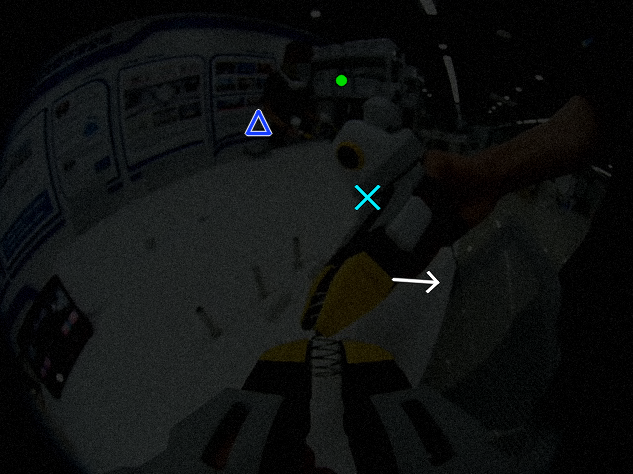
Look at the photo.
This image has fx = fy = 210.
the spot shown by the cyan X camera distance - 0.19 meters
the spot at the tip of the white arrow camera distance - 0.32 meters
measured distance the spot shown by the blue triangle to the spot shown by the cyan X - 2.67 meters
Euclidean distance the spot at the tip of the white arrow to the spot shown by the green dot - 2.74 meters
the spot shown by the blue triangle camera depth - 2.27 meters
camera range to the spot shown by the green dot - 2.06 meters
